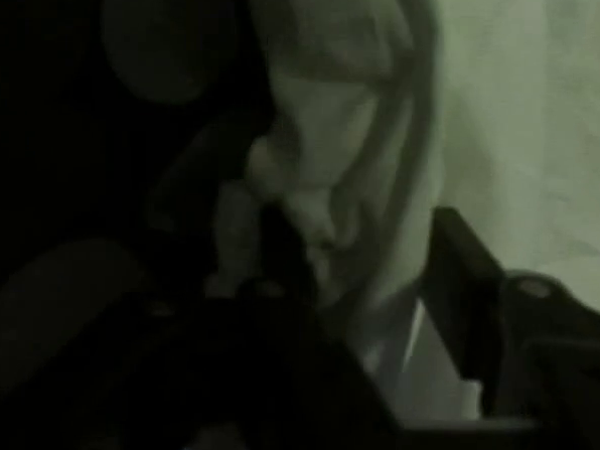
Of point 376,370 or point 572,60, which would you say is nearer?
point 376,370

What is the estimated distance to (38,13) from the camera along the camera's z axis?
0.406 feet

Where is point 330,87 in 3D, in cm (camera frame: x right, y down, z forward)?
(0.6, -2.8, 14.9)

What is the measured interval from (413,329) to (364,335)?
14 millimetres

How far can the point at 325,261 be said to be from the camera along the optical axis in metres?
0.156

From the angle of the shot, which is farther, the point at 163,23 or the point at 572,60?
the point at 572,60

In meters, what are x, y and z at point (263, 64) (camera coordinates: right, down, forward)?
(-0.009, -0.037, 0.170)

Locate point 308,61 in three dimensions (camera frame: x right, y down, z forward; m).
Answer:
(0.002, -0.033, 0.147)

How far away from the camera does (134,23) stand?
0.460ft

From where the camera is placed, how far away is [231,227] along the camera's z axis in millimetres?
160

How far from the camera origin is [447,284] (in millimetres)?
156

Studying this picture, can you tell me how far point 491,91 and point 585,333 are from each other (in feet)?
0.336

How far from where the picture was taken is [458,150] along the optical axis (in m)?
0.199

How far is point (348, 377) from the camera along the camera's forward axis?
9.8 centimetres

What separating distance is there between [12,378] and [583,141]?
0.866 feet

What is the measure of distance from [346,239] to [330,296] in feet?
0.042

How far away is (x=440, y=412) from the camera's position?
180 millimetres

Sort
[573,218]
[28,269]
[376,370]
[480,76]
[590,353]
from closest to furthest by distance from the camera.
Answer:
[590,353] → [28,269] → [376,370] → [480,76] → [573,218]

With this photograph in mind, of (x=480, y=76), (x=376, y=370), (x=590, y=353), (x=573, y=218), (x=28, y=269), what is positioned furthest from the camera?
(x=573, y=218)

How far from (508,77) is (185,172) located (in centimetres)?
10.2

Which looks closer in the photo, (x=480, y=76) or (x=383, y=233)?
(x=383, y=233)

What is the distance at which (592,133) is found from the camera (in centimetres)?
33.1
